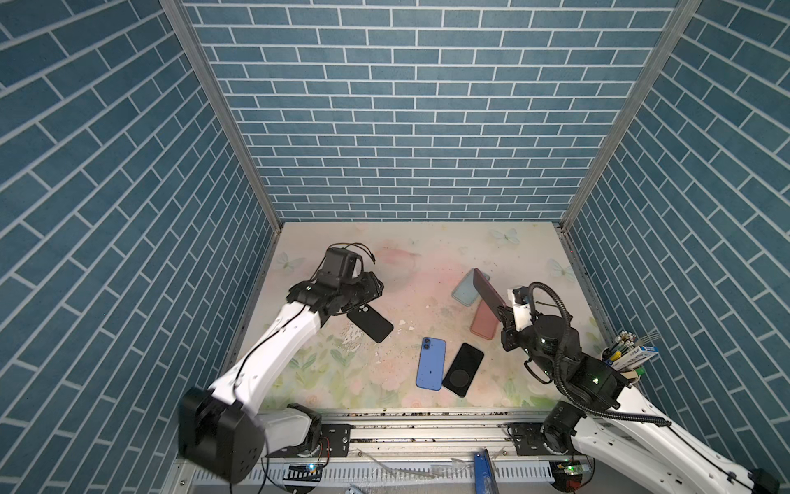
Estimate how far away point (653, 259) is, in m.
0.825
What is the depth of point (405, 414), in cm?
82.2
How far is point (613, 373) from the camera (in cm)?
52.6
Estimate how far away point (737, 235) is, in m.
0.612
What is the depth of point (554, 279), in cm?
108.3
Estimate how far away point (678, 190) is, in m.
0.752
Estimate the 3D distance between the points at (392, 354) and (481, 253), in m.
0.506
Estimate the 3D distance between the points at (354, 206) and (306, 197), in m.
0.184
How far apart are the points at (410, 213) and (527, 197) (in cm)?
45.8
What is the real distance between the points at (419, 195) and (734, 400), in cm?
97.9
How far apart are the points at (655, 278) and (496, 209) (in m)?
0.569
